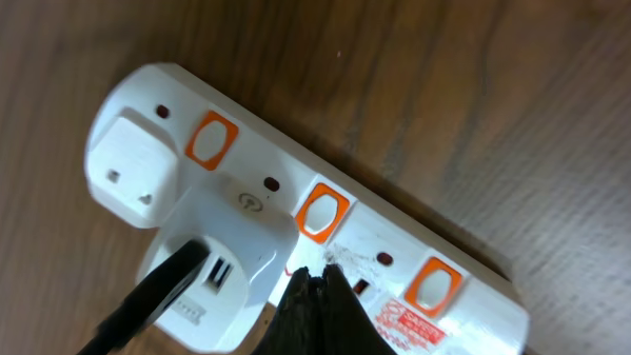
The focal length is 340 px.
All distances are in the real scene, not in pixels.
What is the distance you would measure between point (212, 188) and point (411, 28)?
0.10 metres

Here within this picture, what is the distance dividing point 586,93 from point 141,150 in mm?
180

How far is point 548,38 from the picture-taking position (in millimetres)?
130

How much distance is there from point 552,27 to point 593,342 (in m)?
0.14

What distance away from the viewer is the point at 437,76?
0.14m

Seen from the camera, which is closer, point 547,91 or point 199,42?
point 547,91

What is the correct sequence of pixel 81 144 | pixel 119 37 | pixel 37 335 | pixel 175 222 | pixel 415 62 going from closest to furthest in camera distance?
pixel 175 222, pixel 415 62, pixel 119 37, pixel 81 144, pixel 37 335

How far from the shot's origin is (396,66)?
0.14 meters

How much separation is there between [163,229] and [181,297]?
28mm

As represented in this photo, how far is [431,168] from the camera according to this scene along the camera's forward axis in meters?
0.15

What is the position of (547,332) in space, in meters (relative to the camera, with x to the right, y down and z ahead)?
(0.109, 0.073, 0.164)

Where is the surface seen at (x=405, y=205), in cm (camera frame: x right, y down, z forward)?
(4.2, 1.3, 16.1)

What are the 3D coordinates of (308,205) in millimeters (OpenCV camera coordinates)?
(-3, 12, 145)

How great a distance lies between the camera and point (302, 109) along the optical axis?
0.16 meters

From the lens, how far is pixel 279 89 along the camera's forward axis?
6.17 inches

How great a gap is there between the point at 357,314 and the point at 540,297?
0.442ft

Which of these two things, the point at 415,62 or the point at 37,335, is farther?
the point at 37,335

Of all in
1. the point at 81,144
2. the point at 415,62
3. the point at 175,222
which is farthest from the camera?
the point at 81,144

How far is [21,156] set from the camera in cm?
20.9

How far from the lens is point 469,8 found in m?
0.13

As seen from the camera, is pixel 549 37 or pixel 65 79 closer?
pixel 549 37

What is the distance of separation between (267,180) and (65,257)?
7.11 inches

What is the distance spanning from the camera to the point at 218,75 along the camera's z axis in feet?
0.53
